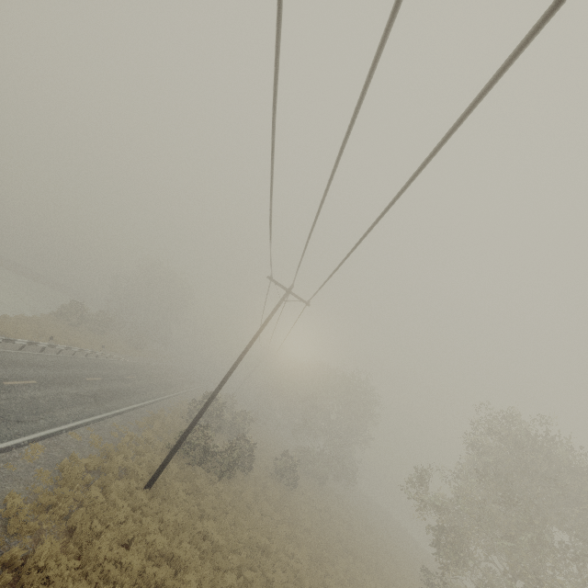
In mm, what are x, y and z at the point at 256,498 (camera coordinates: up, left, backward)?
(-14406, 2622, -20719)

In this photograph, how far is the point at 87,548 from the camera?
8.83 meters

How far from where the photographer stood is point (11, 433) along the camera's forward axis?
37.7ft

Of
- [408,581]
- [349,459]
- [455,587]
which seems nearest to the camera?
[455,587]

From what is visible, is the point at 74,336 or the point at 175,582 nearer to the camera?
the point at 175,582

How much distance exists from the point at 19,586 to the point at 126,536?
3.50 m

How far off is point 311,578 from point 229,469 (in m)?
7.87

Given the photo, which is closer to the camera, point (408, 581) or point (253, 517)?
point (253, 517)

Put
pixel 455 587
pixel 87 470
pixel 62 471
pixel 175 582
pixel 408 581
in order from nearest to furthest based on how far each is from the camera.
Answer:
pixel 175 582, pixel 62 471, pixel 87 470, pixel 455 587, pixel 408 581

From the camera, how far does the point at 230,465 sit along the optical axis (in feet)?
64.8

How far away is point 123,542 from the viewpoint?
33.4 feet

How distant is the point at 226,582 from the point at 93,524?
5237 mm

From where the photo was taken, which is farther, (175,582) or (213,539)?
(213,539)

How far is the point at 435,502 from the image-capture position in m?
19.1

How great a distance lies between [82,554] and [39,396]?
9539mm

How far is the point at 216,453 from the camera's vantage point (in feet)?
64.7
